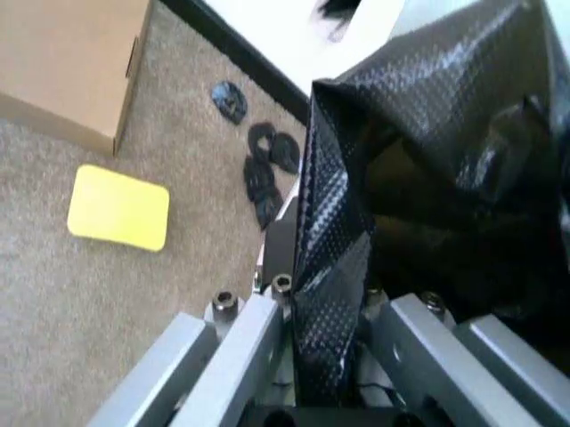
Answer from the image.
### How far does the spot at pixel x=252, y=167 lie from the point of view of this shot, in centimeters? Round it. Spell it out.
Fifty-two centimetres.

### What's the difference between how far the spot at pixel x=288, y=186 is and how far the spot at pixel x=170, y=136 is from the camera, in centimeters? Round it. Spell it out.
Ten centimetres.

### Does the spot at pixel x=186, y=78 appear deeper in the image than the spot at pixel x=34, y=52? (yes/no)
Yes.

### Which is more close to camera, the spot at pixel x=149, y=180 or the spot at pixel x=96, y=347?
The spot at pixel x=96, y=347.

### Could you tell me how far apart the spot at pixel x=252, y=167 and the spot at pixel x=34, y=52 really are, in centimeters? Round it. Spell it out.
Thirty-one centimetres.

